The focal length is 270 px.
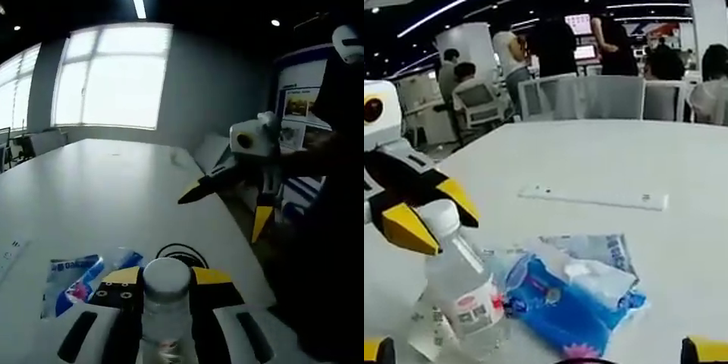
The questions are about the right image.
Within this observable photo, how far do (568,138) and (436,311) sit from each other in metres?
0.755

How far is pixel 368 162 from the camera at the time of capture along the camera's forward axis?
211 mm

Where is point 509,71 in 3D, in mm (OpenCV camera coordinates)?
(-349, -1135, 2575)

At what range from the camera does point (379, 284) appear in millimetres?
387

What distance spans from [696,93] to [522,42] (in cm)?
193.1

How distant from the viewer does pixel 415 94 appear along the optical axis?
486.7cm

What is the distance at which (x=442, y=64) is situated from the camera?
3.405m

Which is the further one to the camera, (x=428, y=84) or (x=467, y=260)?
(x=428, y=84)

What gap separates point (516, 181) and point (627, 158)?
29.4 cm

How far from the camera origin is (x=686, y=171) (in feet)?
1.877

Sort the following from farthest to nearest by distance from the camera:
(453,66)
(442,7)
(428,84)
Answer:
(428,84)
(442,7)
(453,66)

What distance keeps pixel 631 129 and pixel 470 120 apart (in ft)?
9.035

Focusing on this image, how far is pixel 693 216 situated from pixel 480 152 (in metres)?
0.754

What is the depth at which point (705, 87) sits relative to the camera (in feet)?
3.910

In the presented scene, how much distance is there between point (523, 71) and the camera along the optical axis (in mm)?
2509

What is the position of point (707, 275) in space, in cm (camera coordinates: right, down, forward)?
(22.0, 11.6, 30.0)

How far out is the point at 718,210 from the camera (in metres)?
0.420

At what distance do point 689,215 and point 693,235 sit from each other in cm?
5.7

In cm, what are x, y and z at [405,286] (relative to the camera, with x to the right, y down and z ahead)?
(-23.2, 16.7, 37.6)

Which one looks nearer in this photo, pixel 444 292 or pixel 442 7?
pixel 444 292

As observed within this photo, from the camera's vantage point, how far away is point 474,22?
4.889m

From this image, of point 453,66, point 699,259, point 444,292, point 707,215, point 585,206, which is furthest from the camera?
point 453,66

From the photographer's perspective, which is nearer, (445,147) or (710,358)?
(710,358)
